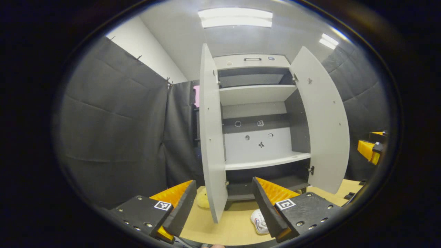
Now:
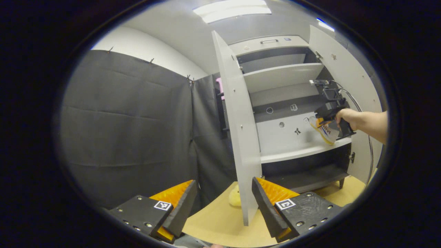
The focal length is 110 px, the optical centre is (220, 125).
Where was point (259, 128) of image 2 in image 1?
[226, 139]
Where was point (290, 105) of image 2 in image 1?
[257, 121]
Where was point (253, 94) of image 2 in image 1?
[225, 107]
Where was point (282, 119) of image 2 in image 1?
[248, 132]
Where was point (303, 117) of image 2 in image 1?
[268, 133]
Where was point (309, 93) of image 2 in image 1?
[277, 112]
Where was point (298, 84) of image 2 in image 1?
[269, 103]
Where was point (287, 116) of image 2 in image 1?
[253, 130]
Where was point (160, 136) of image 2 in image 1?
[133, 136]
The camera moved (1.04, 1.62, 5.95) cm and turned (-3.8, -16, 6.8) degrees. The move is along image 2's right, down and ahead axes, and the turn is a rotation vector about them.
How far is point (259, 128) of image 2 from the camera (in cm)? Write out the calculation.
Same point in image 1: (226, 139)
Lens distortion: small
Corrected for the turn = (226, 139) rotated by (3.8, 16, -6.8) degrees = (259, 129)
Parallax in y = 129 - 128 = 1 px, too small to triangulate
Depth by eye ≈ 67.0 cm
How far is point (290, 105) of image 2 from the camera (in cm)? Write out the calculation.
Same point in image 1: (257, 121)
Lens distortion: too large to triangulate
Depth by eye ≈ 58.2 cm
